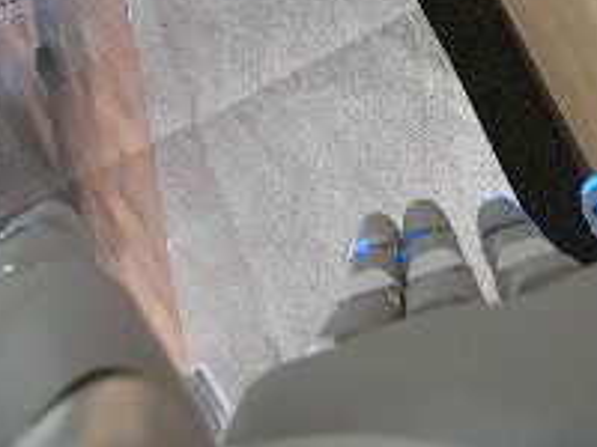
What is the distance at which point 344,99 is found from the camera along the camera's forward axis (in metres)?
0.502

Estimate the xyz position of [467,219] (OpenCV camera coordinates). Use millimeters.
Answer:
(117, -5, 474)

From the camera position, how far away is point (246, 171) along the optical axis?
0.511m

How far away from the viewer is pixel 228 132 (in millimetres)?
517

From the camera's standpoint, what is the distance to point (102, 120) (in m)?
0.540

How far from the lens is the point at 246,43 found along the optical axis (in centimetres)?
52.2

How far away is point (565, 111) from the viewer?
1.555ft

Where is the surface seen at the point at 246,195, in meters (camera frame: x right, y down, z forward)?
(-0.042, -0.022, 0.510)

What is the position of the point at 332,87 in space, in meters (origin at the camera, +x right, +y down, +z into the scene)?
(0.025, -0.098, 0.504)

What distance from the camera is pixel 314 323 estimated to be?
1.609 feet

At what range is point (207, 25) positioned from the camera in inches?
20.85

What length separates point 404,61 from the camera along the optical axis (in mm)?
495
